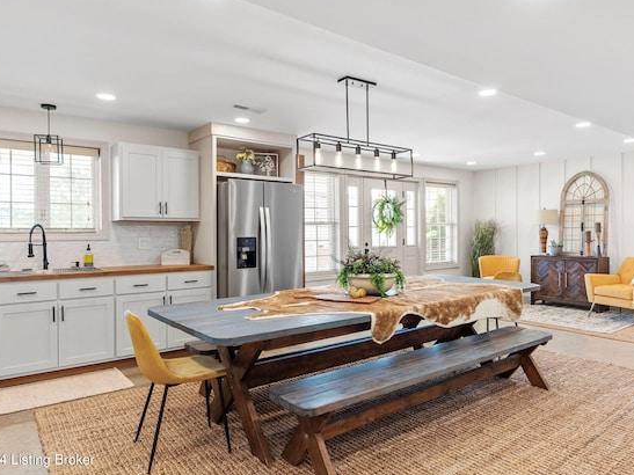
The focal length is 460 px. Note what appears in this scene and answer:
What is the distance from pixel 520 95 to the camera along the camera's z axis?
3257mm

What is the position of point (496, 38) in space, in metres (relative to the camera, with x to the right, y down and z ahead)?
(0.92, -1.01, 2.29)

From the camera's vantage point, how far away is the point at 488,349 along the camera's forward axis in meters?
3.26

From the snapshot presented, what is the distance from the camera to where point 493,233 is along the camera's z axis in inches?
338

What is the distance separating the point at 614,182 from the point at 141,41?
7.08 meters

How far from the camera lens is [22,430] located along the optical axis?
3.08 metres

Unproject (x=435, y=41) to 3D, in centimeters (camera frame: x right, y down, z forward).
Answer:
(61, -101, 232)

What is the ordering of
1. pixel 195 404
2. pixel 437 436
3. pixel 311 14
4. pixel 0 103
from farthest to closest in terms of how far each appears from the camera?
pixel 0 103 > pixel 195 404 > pixel 437 436 > pixel 311 14

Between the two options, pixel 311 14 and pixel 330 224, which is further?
pixel 330 224

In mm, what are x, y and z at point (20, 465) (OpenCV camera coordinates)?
(-1644, 1264, 2615)

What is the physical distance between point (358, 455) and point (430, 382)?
1.13 m

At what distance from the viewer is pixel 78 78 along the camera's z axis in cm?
359

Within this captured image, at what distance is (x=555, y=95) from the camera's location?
10.6 feet

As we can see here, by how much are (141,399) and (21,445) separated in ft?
2.70

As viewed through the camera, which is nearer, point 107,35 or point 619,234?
point 107,35

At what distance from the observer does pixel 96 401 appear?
11.6 feet

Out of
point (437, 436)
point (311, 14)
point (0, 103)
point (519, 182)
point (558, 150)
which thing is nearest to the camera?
point (311, 14)

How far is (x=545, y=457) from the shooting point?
2479mm

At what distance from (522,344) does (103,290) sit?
370 centimetres

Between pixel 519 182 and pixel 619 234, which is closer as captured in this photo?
pixel 619 234

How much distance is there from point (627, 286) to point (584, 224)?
1.54 metres

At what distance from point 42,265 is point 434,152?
5.22 m

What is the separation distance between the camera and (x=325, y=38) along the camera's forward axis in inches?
112
